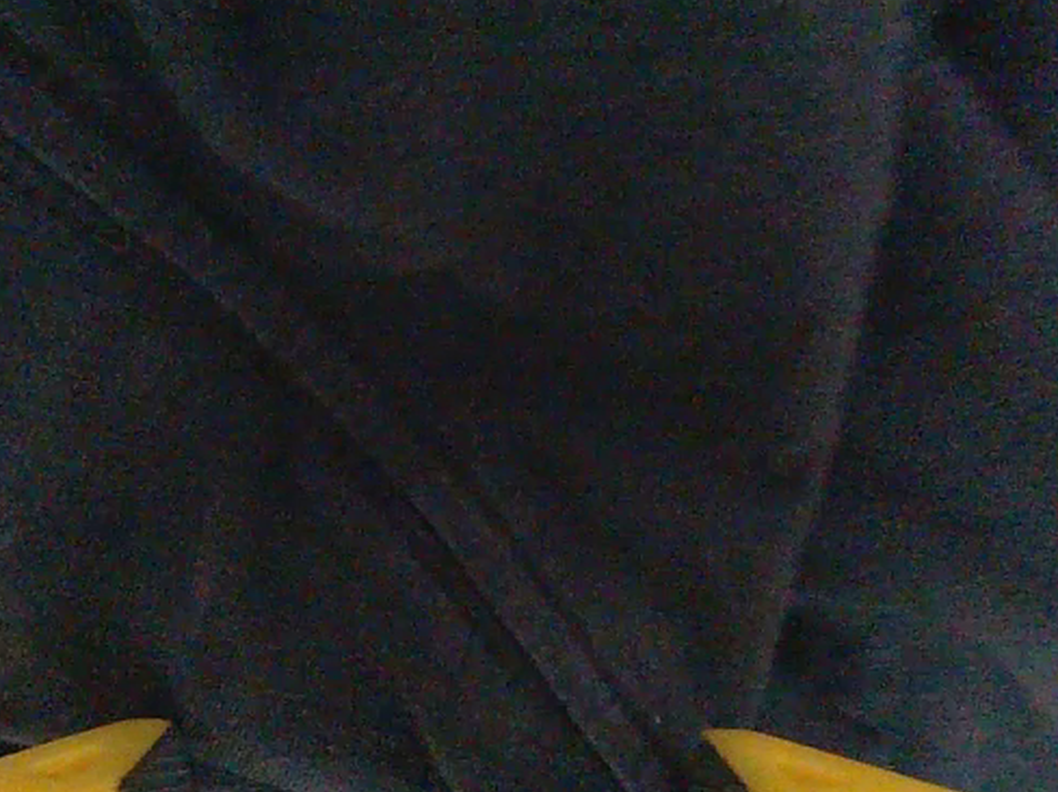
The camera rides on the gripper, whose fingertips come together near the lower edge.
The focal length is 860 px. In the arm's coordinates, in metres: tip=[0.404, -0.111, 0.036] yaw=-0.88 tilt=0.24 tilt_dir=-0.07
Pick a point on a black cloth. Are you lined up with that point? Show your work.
Black cloth: pixel (448, 373)
Going straight down, the gripper lands at: (438, 767)
Error right in the image ≈ 0.002 m
Error up in the image ≈ 0.043 m
Image right, in the arm's axes = (cos(yaw), sin(yaw)) = (cos(-0.88), sin(-0.88)) = (0.637, -0.771)
Image up, in the arm's axes = (-sin(yaw), cos(yaw)) = (0.771, 0.637)
Move = error right · image right + error up · image up = 0.002 · (0.637, -0.771) + 0.043 · (0.771, 0.637) = (0.034, 0.026) m
New position = tip + move = (0.404, -0.111) + (0.034, 0.026) = (0.438, -0.085) m
Length of the move = √(0.034² + 0.026²) = 0.043 m
Lined up (within 0.02 m)? 0.043 ≥ 0.02, so no
